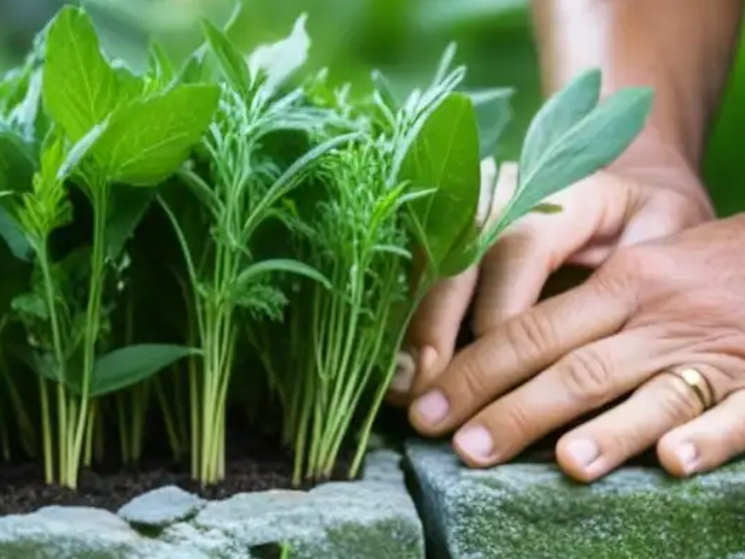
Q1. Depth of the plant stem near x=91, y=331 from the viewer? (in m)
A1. Roughly 1.028 meters

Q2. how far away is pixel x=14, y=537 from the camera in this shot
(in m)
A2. Roughly 0.970 meters

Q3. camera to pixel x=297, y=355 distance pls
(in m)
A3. Roughly 1.080 meters

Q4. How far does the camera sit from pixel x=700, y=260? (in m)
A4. Roughly 1.098 meters

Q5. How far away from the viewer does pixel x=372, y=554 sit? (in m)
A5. Roughly 0.986 meters

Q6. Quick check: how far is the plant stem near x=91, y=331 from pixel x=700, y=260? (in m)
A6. Roughly 0.241 meters

